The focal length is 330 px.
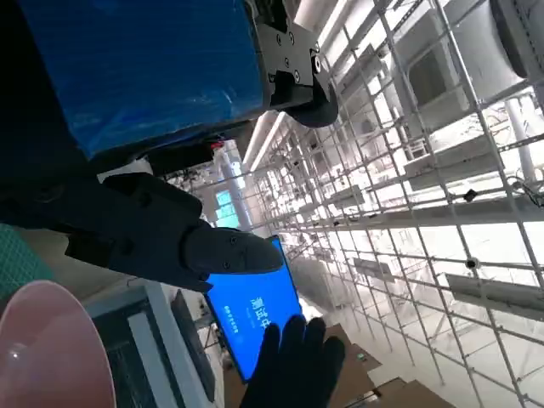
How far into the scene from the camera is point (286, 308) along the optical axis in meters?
1.307

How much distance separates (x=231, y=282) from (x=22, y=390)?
0.852 m

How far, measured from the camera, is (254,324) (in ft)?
4.117

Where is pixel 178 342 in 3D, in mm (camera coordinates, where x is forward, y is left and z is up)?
(1046, 292, -431)

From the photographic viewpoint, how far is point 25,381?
15.35 inches

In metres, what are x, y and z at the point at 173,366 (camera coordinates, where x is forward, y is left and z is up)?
(1.037, 0.304, -0.503)

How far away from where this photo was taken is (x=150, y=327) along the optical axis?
3.421 ft

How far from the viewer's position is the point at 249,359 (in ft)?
4.096

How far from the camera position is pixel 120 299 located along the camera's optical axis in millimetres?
1063

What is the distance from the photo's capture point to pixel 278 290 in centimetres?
129.2

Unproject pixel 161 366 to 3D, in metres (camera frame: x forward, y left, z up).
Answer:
(1.033, 0.342, -0.501)

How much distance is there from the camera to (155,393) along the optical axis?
1.021 meters

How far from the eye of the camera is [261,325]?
1266 mm

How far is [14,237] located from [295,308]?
103.4 centimetres
